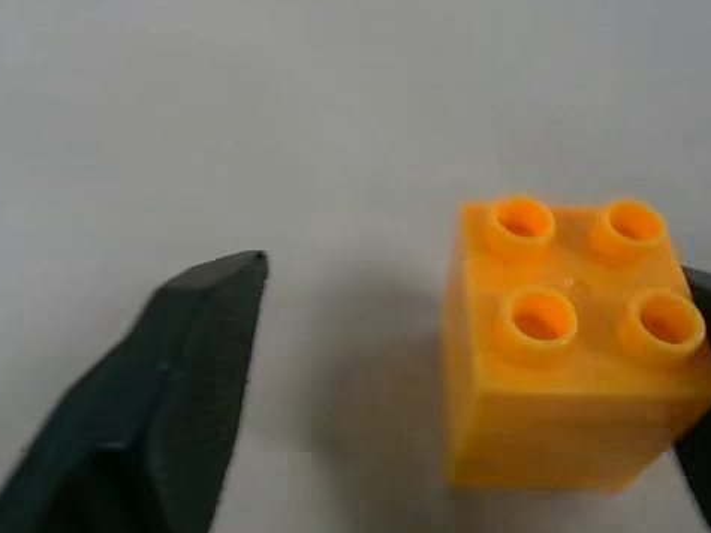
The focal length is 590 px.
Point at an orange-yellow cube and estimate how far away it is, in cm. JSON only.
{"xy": [575, 339], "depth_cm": 7.8}
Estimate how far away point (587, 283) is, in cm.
8.5
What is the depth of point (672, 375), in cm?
7.5
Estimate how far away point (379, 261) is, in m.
0.12
